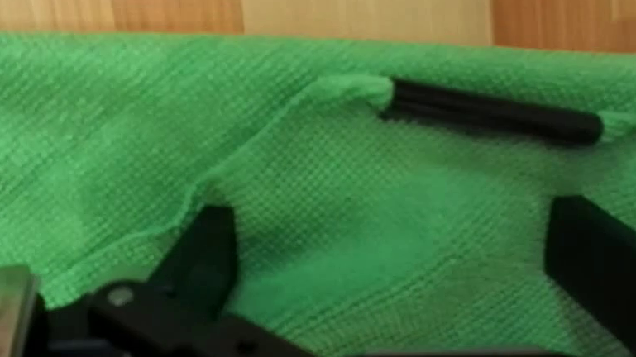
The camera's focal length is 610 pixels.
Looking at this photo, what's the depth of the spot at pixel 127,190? 15.3 centimeters
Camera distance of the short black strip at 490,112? 15.3 centimeters
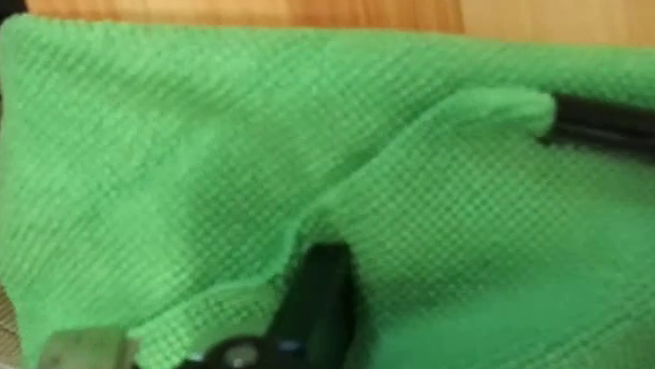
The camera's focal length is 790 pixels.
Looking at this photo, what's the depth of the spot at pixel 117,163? 16.2 centimeters
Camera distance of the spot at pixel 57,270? 16.5 centimeters
